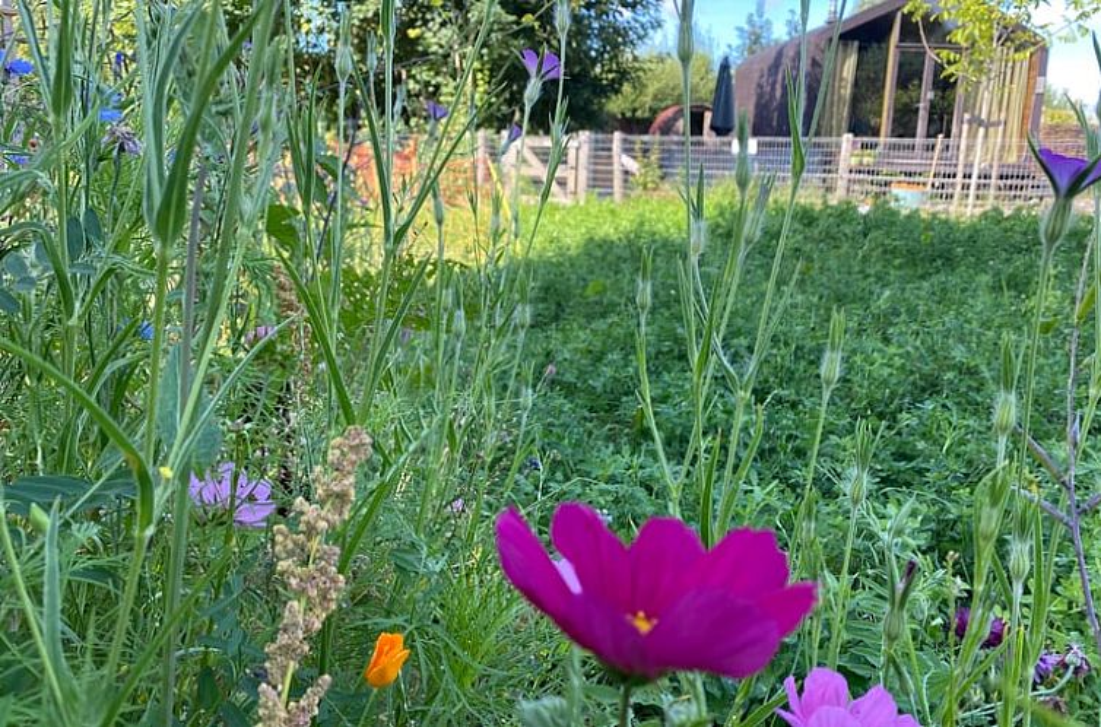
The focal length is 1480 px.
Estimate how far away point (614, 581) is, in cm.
39.4
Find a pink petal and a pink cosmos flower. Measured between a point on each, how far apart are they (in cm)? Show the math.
Pink petal: at (711, 637), depth ≈ 36.6 cm
Pink cosmos flower: at (657, 593), depth ≈ 39.5 cm
Offset across the image ≈ 1.3 cm
Depth offset = 39.5 - 36.6 = 2.9 cm
Distance = √(offset across the image² + depth offset²) = √(1.3² + 2.9²) = 3.2 cm
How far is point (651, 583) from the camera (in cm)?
39.6
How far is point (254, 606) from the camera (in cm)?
55.6
